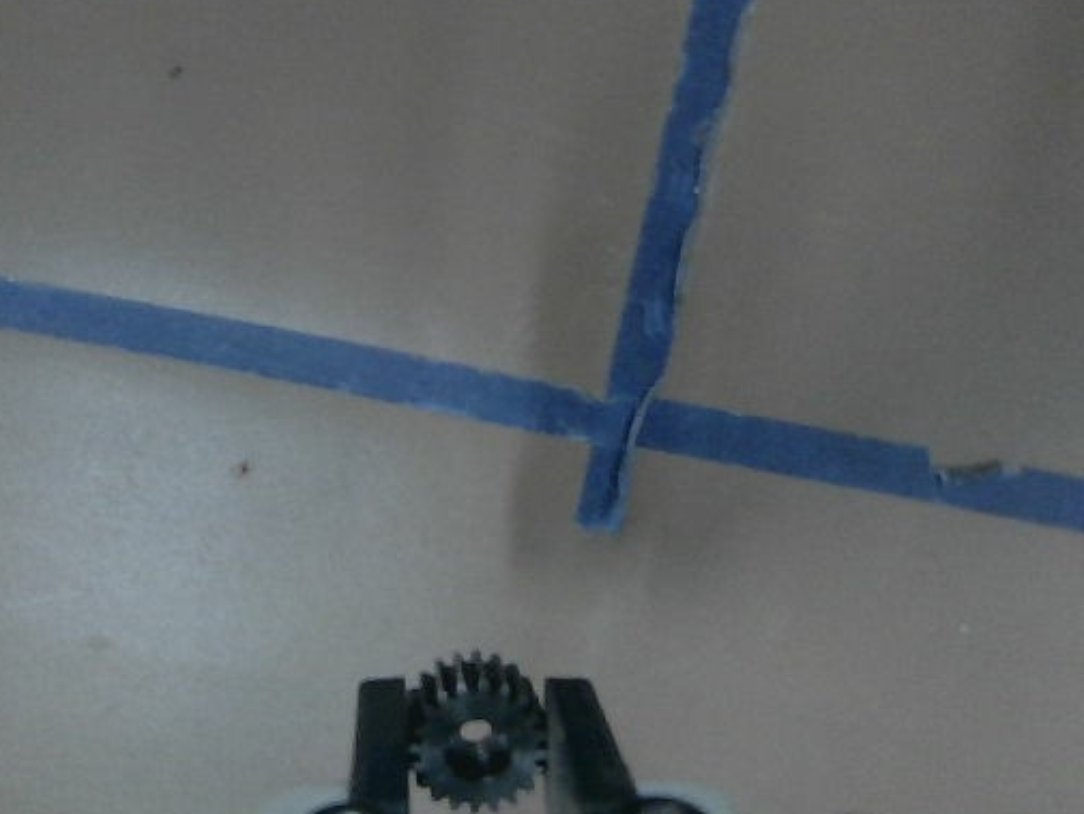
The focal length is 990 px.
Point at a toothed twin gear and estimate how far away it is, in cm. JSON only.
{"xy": [475, 709], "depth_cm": 14.4}
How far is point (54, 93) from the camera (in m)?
0.184
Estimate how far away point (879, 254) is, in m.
0.174
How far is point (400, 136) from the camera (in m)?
0.179
